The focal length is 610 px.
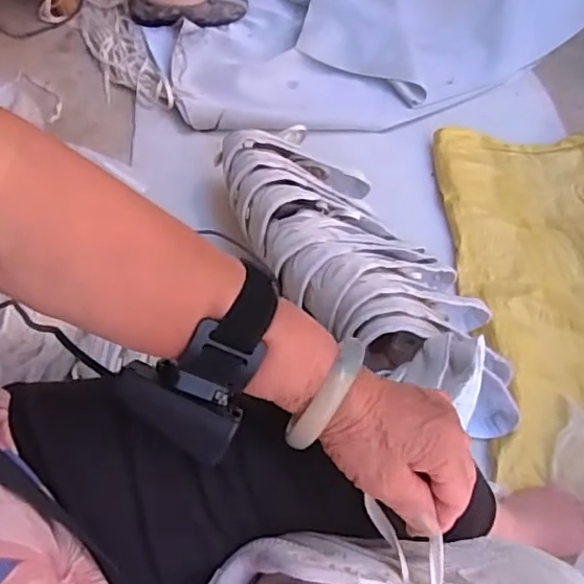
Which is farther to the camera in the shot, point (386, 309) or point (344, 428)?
point (386, 309)

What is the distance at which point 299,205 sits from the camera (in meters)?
0.857

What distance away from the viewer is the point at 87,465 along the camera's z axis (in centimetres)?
36.6

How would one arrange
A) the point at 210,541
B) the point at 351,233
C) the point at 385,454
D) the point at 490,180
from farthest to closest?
1. the point at 490,180
2. the point at 351,233
3. the point at 210,541
4. the point at 385,454

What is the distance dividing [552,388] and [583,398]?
0.142 feet

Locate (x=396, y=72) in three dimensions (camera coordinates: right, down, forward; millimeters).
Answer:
(194, -408, 1128)

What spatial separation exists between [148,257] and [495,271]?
2.441 feet

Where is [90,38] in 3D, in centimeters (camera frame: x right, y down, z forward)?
(-38.8, -49.1, 119.7)

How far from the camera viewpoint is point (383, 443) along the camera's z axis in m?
0.306

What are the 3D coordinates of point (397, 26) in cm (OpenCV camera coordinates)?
(20.6, -51.8, 118.3)

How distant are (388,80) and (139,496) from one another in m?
0.942

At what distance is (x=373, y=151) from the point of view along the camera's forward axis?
1.050m

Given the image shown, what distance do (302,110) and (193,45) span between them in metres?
0.262

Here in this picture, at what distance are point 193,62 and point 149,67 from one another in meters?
0.082

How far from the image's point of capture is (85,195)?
269 mm

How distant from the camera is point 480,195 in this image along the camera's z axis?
994 mm

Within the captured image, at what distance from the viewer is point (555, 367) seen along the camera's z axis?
32.71 inches

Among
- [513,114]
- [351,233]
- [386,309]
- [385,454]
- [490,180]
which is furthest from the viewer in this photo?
[513,114]

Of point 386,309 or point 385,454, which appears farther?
point 386,309

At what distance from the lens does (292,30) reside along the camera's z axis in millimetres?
1200

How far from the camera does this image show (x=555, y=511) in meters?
0.716

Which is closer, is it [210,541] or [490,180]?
[210,541]

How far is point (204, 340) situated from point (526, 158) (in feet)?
2.987
